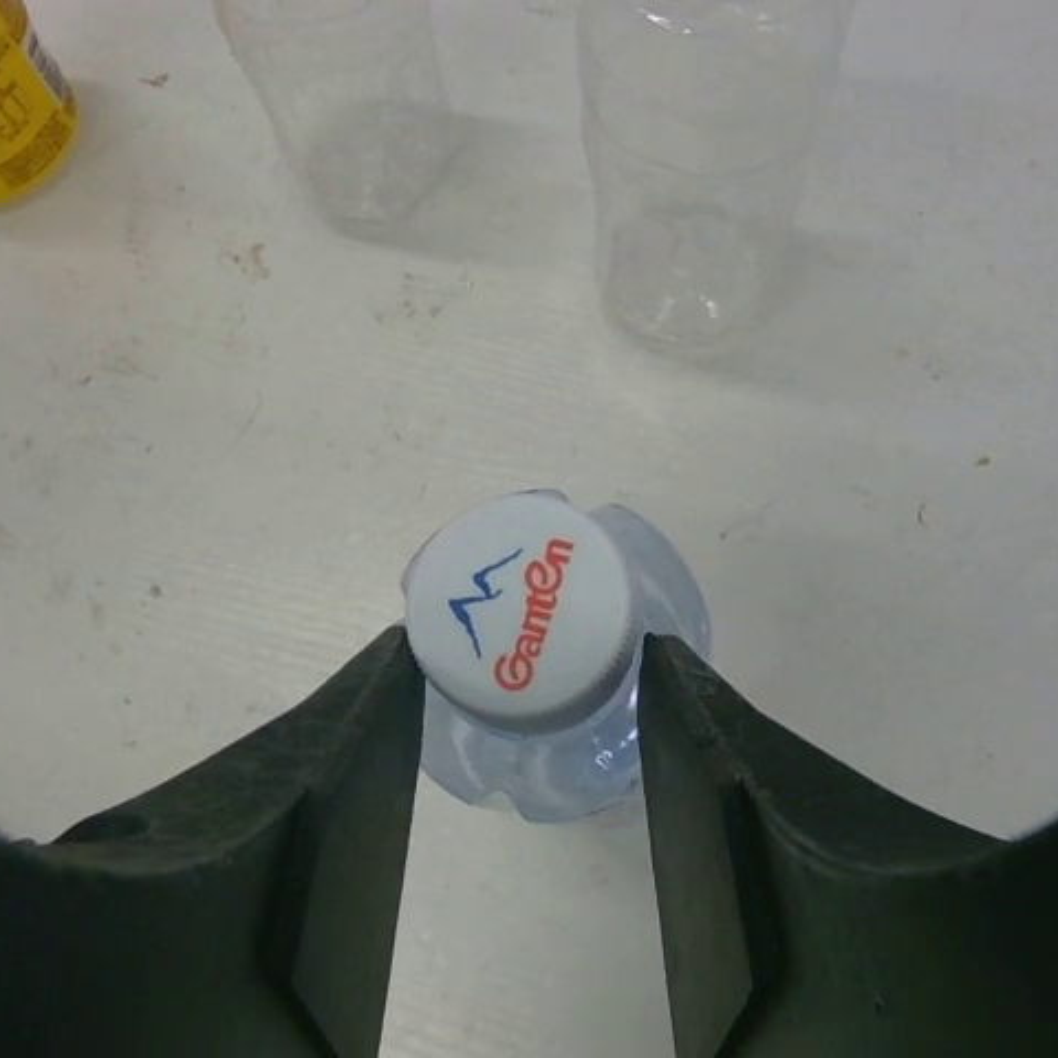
teleop here, will the white cap at pixel (x=519, y=594) fit between the pads at 0.7 inches open? Answer in JSON.
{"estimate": false}
